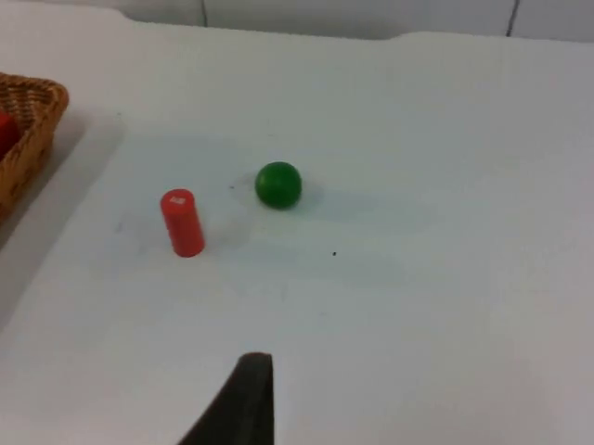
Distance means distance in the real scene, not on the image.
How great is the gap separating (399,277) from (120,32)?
0.527 metres

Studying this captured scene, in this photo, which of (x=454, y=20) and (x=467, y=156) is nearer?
(x=467, y=156)

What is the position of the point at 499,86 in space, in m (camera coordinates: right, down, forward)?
(0.232, -0.173, 0.650)

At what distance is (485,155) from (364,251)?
17.9 centimetres

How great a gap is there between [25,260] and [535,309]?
43.7 centimetres

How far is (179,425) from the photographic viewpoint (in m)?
0.405

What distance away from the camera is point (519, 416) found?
39.7cm

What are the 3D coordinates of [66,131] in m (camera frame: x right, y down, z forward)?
(-0.252, -0.118, 0.628)

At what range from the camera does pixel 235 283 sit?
1.587 feet

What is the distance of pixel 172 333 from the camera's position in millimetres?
454

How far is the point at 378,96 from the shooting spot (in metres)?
0.647

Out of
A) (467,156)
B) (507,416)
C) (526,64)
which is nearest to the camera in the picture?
(507,416)

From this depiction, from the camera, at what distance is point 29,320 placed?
46.8 cm

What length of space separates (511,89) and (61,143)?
50.2 centimetres

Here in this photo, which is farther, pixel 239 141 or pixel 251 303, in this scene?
pixel 239 141

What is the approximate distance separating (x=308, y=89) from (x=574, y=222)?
321 millimetres

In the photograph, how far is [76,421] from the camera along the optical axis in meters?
0.410

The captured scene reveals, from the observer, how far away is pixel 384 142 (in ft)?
1.952

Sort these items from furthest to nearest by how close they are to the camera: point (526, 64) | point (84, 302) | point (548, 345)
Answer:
point (526, 64) > point (84, 302) > point (548, 345)

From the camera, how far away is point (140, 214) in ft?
1.775

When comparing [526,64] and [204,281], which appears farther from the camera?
[526,64]

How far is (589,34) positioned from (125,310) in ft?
2.064

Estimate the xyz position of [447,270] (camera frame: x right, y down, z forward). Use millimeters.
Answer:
(129, 27, 482)
